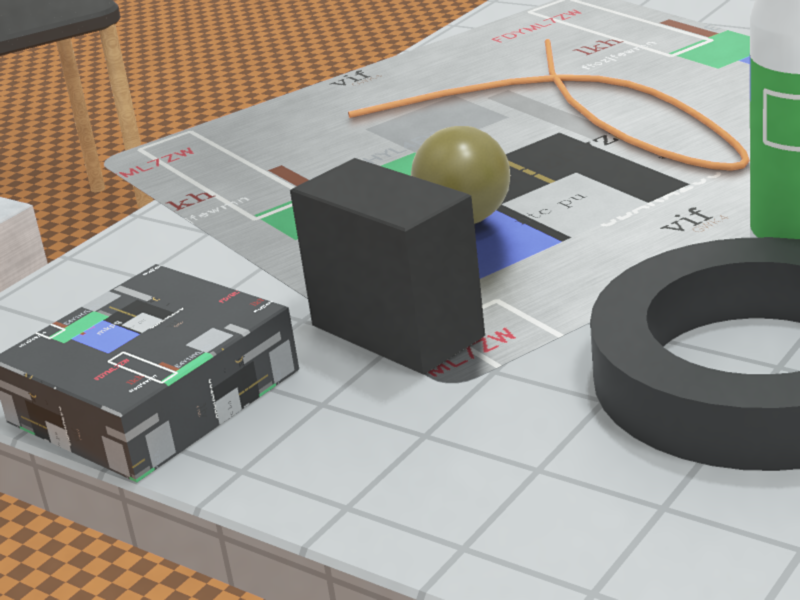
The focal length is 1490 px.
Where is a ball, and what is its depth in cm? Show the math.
Pixel: (466, 166)
Opposite edges: (428, 138), (504, 196)
Size in the image = √((504 − 428)² + (196 − 138)²) = 96 px
Actual size ≈ 4.1 cm
Distance = focal length × actual size / size in the image = 1490 × 4.1 / 96 = 63.6 cm
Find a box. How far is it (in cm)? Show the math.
Pixel: (146, 369)
Opposite edges: (37, 435), (270, 301)
Size in the image = √((270 − 37)² + (435 − 301)²) = 269 px
Actual size ≈ 9.6 cm
Distance = focal length × actual size / size in the image = 1490 × 9.6 / 269 = 53.2 cm
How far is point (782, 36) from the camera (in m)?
0.528
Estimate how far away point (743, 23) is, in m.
0.828
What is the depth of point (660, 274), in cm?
54.2
